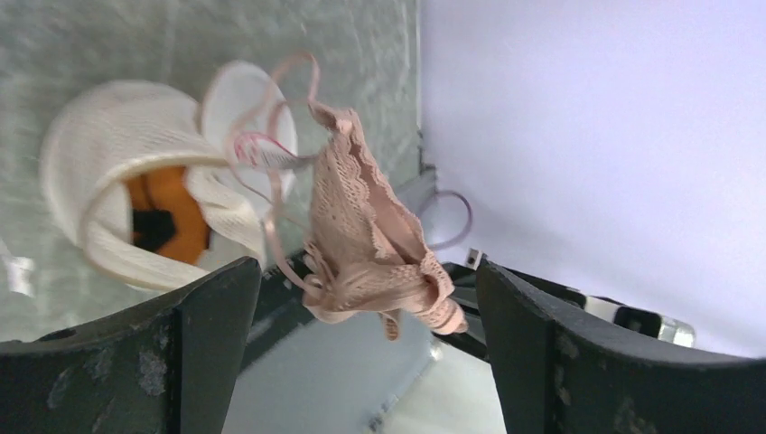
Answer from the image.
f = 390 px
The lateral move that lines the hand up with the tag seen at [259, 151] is 14 cm to the left.
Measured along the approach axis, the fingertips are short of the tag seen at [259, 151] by 26 cm.
